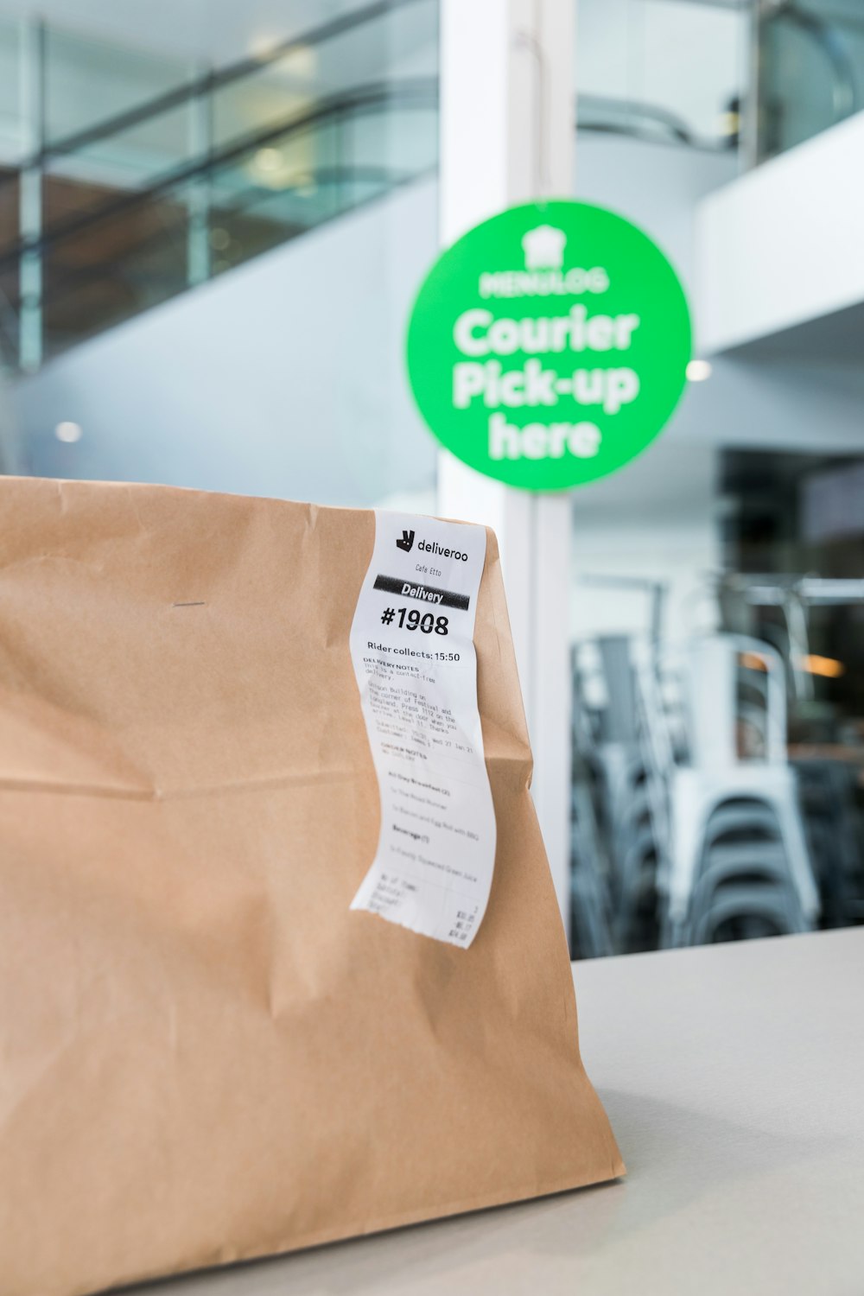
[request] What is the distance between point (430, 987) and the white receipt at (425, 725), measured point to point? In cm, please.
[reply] 13.5 centimeters
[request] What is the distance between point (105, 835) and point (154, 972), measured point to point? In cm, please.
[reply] 7.3 centimeters
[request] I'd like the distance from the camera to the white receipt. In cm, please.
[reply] 95.6 centimeters
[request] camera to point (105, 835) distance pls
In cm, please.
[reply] 92.8 centimeters
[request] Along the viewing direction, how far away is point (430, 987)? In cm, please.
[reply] 94.0 centimeters
